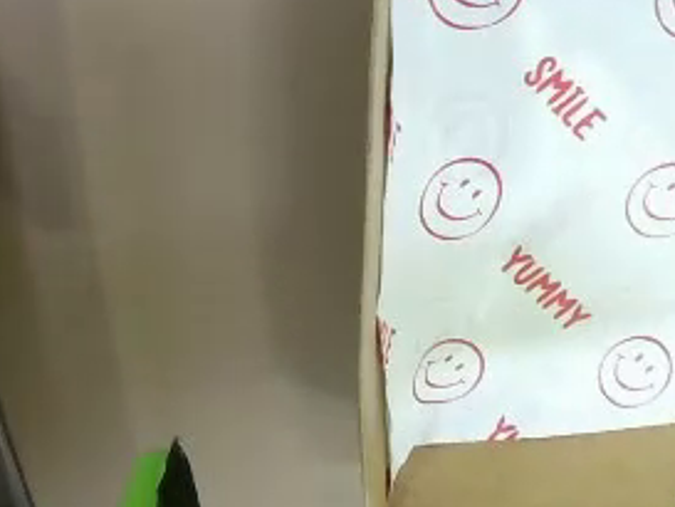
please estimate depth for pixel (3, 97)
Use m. It's about 0.167 meters away.
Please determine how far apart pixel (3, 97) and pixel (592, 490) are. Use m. Around 0.153 meters, point to point.
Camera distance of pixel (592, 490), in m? Roughly 0.195 meters from the viewpoint.
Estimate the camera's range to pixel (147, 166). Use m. Close to 0.174 meters.
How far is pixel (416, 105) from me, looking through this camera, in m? Around 0.168 meters.
